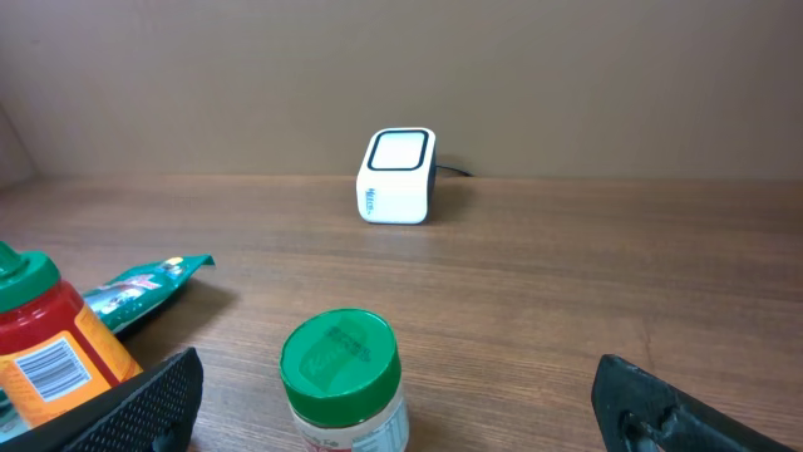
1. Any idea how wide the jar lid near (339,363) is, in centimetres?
5.9 centimetres.
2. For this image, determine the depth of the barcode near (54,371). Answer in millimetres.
229 millimetres.
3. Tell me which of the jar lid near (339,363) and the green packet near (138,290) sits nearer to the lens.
The jar lid.
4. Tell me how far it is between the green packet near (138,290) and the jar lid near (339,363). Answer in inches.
10.1 inches.
